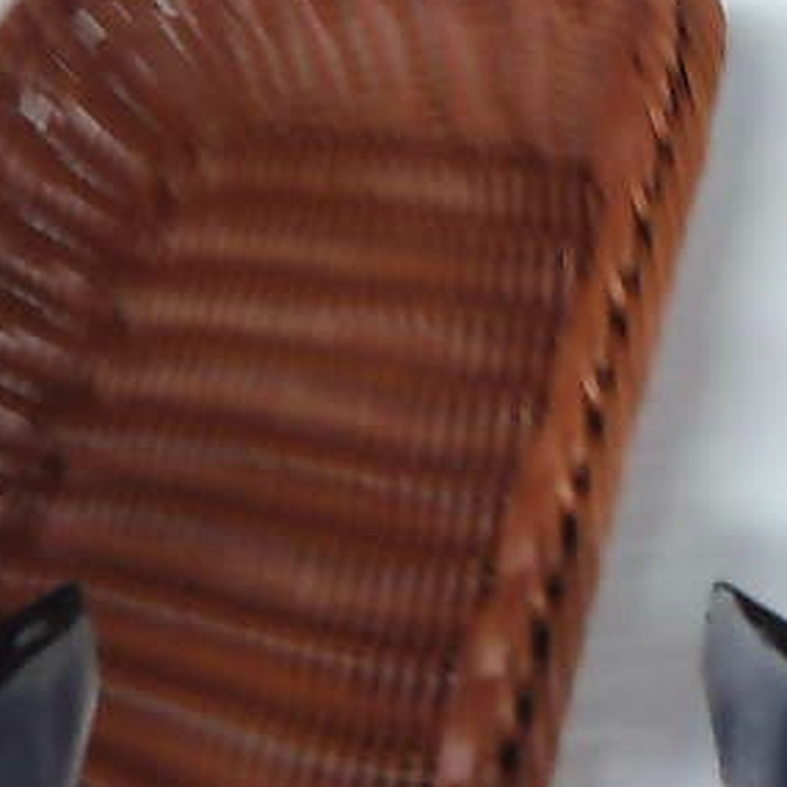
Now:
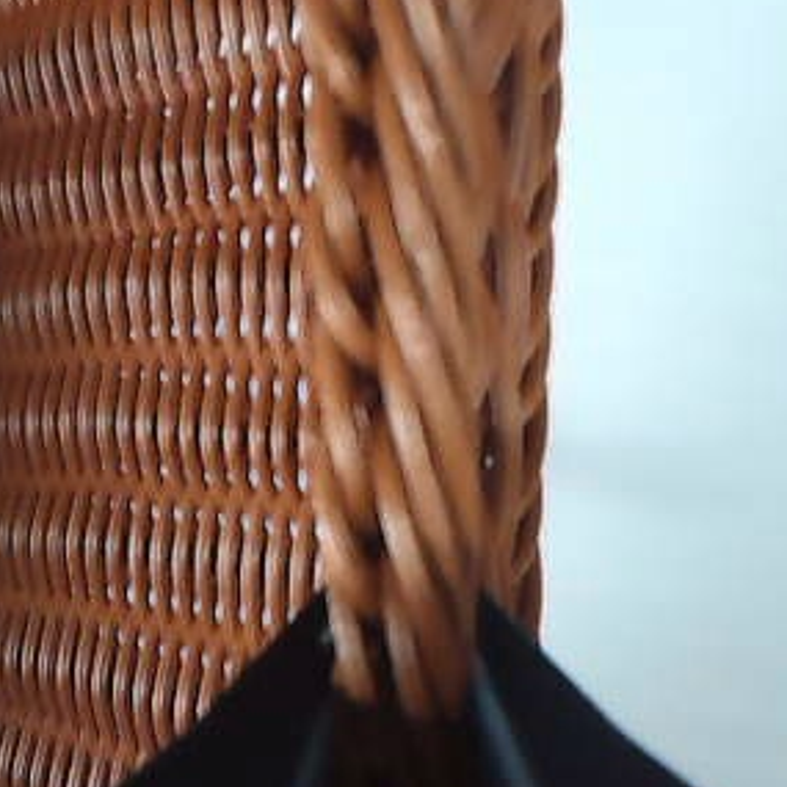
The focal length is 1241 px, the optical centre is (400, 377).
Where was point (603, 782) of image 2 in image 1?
on the gripper
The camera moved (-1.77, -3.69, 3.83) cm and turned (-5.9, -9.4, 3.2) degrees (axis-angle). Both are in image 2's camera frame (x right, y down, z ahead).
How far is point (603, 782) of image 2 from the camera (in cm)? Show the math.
Same point in image 1: it moves with the camera, so can't triangulate
Depth ≈ 9.0 cm
